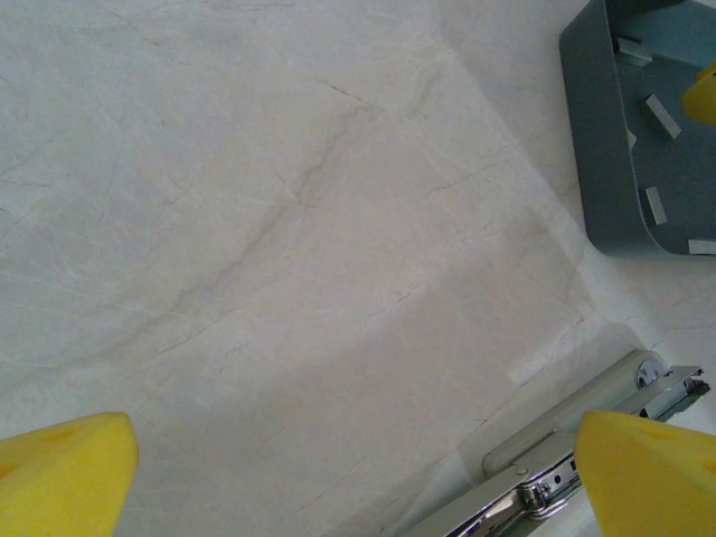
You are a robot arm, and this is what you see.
Input: Taking the spot at (375, 201) as the closer one, how much farther is the spot at (576, 329)?
A. 5.7 cm
B. 8.5 cm
C. 12.7 cm
D. 3.8 cm
Output: D
Input: Taking the spot at (140, 491) as the closer one, how much farther is the opened stapler at pixel (526, 492)?
A. 1.8 cm
B. 17.1 cm
C. 3.7 cm
D. 8.0 cm
Output: C
Input: Taking the spot at (172, 179) as the closer one, how much farther is the spot at (623, 97)?
A. 12.8 cm
B. 7.8 cm
C. 21.2 cm
Output: A
Input: Is the spot at (216, 77) or the spot at (672, 265) the nearer one?
A. the spot at (672, 265)
B. the spot at (216, 77)
Output: B
Input: Work out how far the opened stapler at pixel (526, 492) is from the spot at (172, 179).
A. 45.9 cm
B. 21.9 cm
C. 96.2 cm
Output: B
Input: what is distance between the spot at (623, 97) and the spot at (216, 77)
A. 65.3 cm
B. 29.2 cm
C. 19.5 cm
D. 43.7 cm
Output: B
Input: Roughly how far is the spot at (672, 265) from the spot at (140, 491) in the actual scene?
A. 13.9 cm
B. 35.8 cm
C. 8.6 cm
D. 22.3 cm
Output: B
